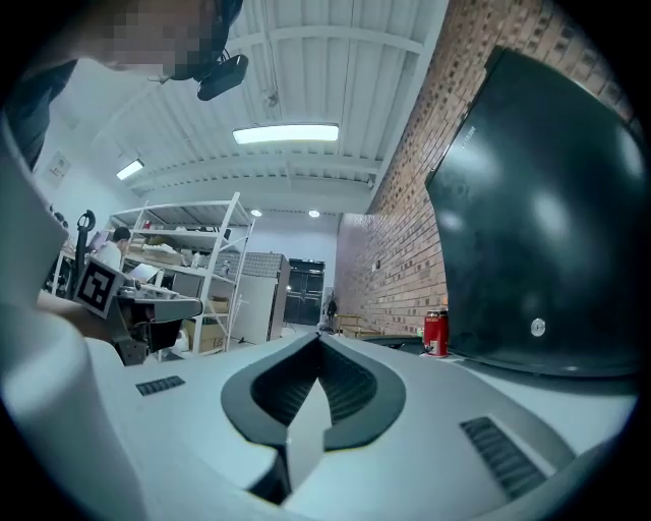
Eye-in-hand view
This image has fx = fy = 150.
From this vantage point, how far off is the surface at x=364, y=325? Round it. 2.0 meters
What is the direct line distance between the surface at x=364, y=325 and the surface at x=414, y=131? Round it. 2.2 meters
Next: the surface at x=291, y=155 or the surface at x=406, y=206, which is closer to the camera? the surface at x=406, y=206
